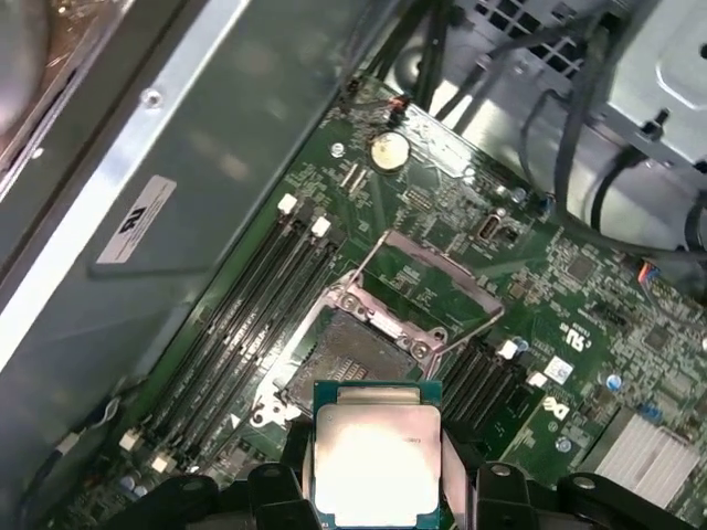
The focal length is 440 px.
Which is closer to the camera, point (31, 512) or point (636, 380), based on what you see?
point (31, 512)

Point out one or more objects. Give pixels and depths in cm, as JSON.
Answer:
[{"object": "black metal-framed square socket", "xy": [344, 353], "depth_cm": 23.9}]

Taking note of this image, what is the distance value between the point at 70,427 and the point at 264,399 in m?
0.092

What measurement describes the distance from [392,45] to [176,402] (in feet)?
0.779

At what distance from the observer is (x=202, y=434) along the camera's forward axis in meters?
0.242

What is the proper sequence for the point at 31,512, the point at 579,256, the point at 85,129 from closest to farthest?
the point at 85,129 < the point at 31,512 < the point at 579,256

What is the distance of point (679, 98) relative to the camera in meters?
0.157

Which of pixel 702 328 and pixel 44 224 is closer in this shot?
pixel 44 224

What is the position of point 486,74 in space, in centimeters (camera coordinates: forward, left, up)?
(25.4, -7.9, 11.5)

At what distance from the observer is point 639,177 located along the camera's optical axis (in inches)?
9.98

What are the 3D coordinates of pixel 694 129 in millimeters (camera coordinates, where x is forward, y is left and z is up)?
(158, -125, 52)

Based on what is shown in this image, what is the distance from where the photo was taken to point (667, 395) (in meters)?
0.244

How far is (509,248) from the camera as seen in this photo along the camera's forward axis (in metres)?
0.242

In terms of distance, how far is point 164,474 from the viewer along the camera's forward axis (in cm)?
24.0

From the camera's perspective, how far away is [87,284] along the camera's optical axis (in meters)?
0.124

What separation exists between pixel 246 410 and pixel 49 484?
9.4 centimetres

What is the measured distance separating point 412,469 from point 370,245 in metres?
0.123

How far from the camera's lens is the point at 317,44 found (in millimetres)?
169
